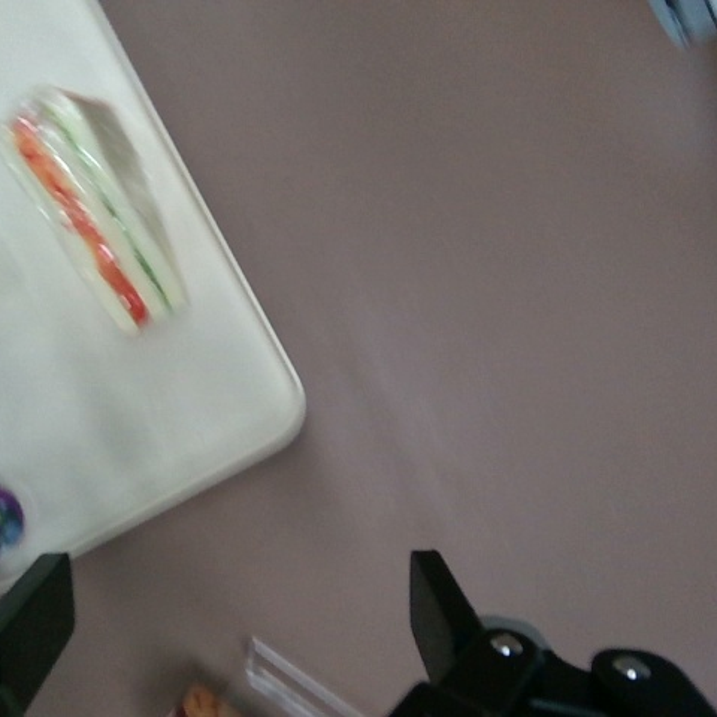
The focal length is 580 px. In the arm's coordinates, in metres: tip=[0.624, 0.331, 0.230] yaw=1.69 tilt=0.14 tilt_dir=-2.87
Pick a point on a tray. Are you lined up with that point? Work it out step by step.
Tray: at (97, 411)
Where the gripper would land: (278, 442)
Offset right in the picture ≈ -0.122 m
Offset up in the picture ≈ 0.022 m
Picture right, in the arm's axes = (cos(yaw), sin(yaw)) = (cos(1.69), sin(1.69)) = (-0.119, 0.993)
Picture up, in the arm's axes = (-sin(yaw), cos(yaw)) = (-0.993, -0.119)
Move = offset right · picture right + offset up · picture up = -0.122 · (-0.119, 0.993) + 0.022 · (-0.993, -0.119) = (-0.007, -0.124) m
New position = tip + move = (0.624, 0.331) + (-0.007, -0.124) = (0.617, 0.207) m
Length of the move = √((-0.007)² + (-0.124)²) = 0.124 m
Lined up (within 0.02 m)? 0.124 ≥ 0.02, so no
